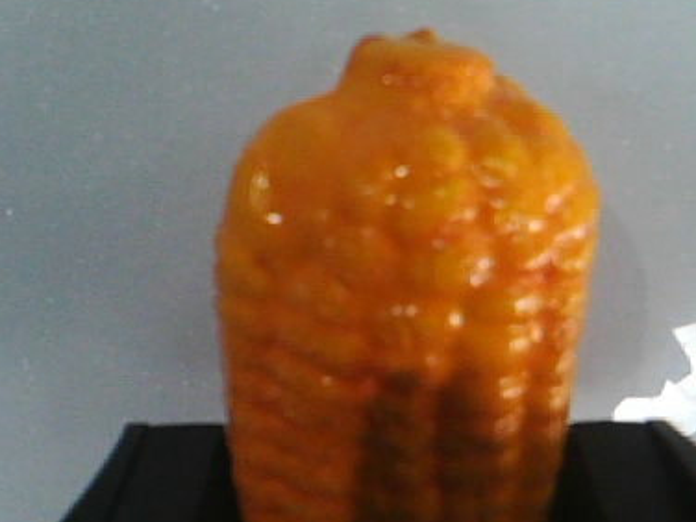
(1) Checking: how far is the point at (x=643, y=30) from my camera right now in inches?
Solution: 4.8 inches
(2) distance from camera to the point at (x=326, y=123) in inches?
Solution: 3.6 inches
(3) which is deeper the point at (x=400, y=430) or the point at (x=137, y=195)
Solution: The point at (x=137, y=195)
(4) Along the viewing direction, how far away is the point at (x=34, y=293) in inches?
Solution: 5.5 inches
